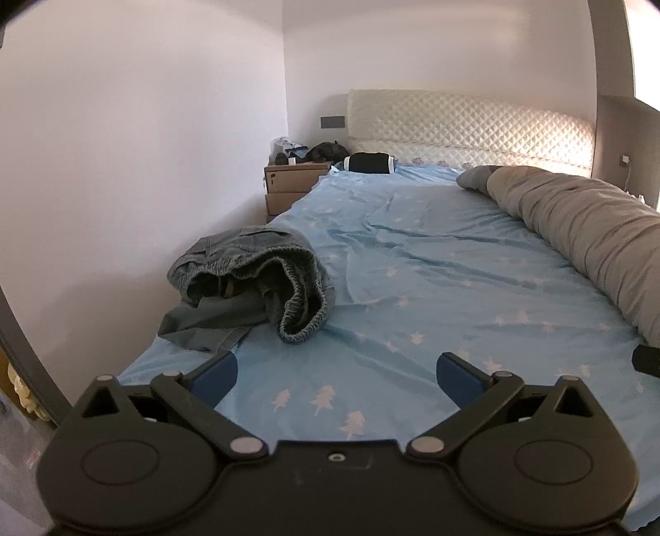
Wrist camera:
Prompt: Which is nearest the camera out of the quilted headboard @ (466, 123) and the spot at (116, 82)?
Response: spot at (116, 82)

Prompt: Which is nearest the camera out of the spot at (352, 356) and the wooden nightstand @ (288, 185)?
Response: spot at (352, 356)

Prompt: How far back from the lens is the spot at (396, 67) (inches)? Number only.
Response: 64.3

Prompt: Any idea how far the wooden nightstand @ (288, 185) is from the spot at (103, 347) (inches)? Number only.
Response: 54.3

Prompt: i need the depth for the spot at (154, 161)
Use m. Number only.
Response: 0.960

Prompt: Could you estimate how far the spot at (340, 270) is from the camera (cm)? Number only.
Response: 67.7

